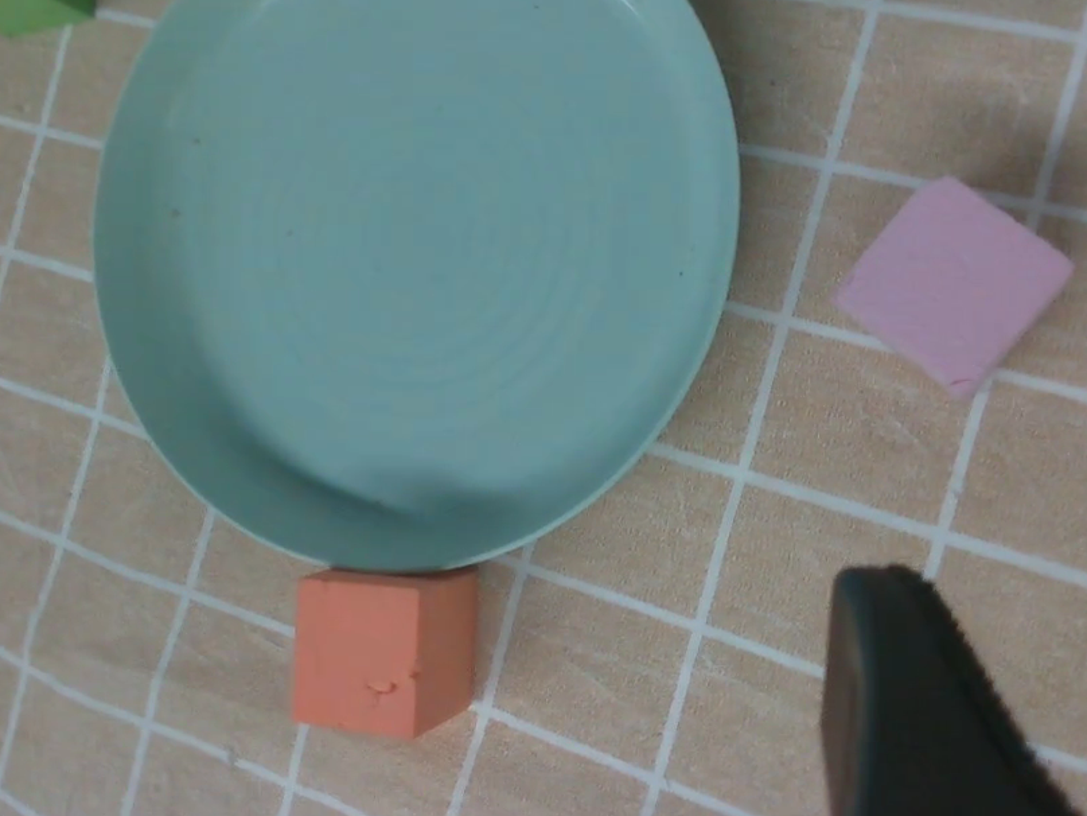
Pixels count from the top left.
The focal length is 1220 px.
- Explaining to a person looking back at the camera: is the pink cube at pixel column 950, row 287 on their right or left relative to the salmon block at pixel column 382, row 624?
(a) right
(b) left
- (b) left
- From the camera's view, which of left or right makes the statement 'the pink cube at pixel column 950, row 287 lies to the ___ of the salmon block at pixel column 382, row 624' true?
(a) right
(b) left
- (a) right
